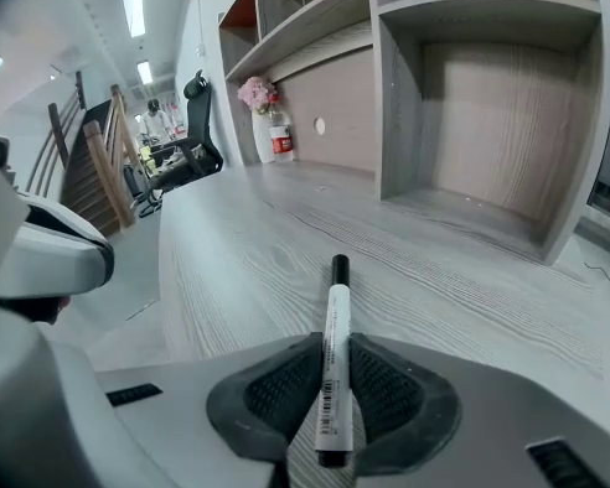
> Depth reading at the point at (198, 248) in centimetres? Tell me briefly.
The point at (198, 248) sits about 24.8 cm away.
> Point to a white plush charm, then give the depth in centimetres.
This image doesn't seem to have a white plush charm in it.
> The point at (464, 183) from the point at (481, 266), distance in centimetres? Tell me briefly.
Roughly 20.2 cm in a straight line.
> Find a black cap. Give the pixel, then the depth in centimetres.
(341, 270), 14.7 cm
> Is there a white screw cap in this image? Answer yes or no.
No.
